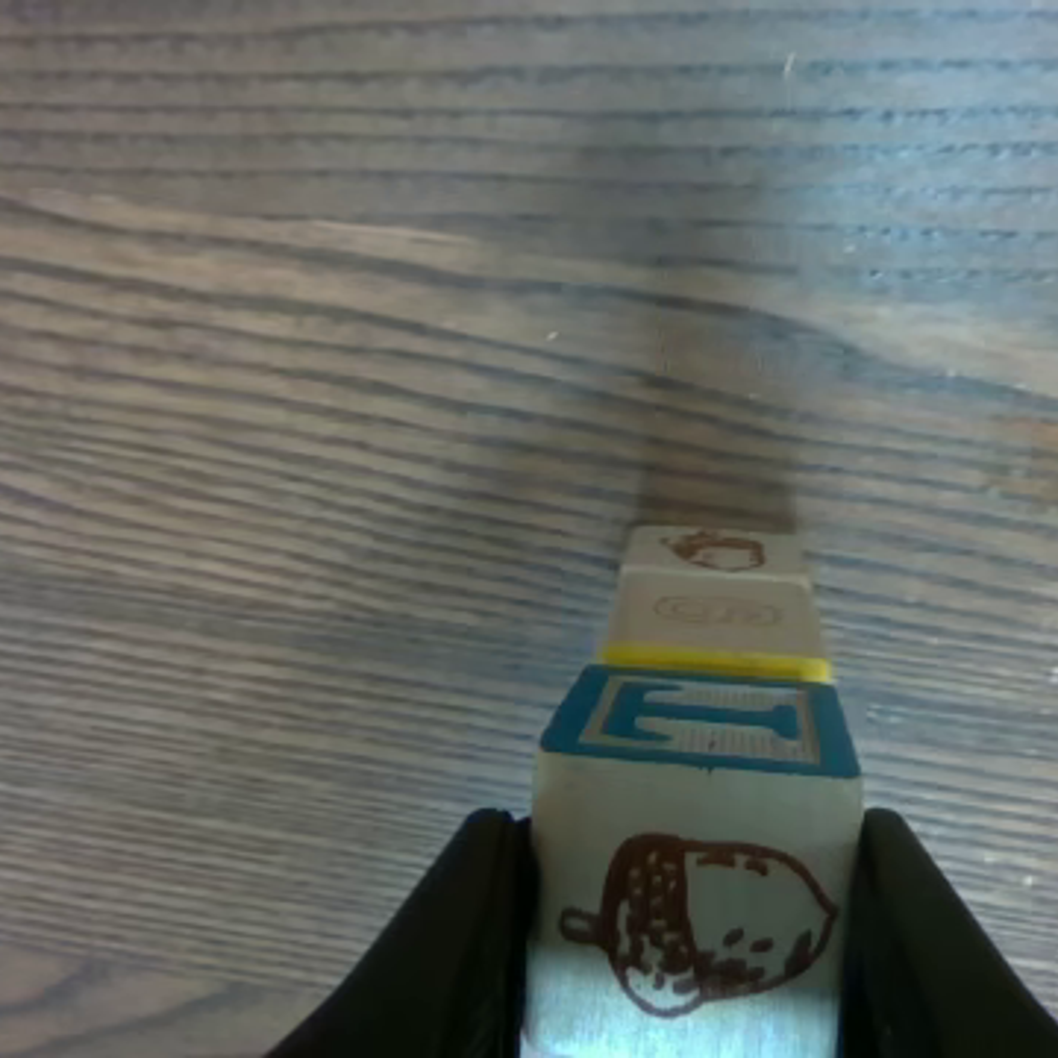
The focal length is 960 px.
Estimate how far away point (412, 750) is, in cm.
19.6
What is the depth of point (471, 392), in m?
0.18
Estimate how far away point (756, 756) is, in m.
0.09
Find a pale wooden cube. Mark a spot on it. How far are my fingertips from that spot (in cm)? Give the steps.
Where the fingertips would meet: pixel (648, 869), depth: about 9.5 cm
Pale wooden cube: pixel (671, 548), depth: about 16.8 cm
Ahead = object depth - fingertip depth = 16.8 - 9.5 = 7.3 cm
Right of the fingertips: about 0.3 cm
Down from the fingertips: about -3.1 cm
Distance = sqrt(ahead^2 + right^2 + down^2) = sqrt(7.3^2 + 0.3^2 + (-3.1)^2) = 7.9 cm
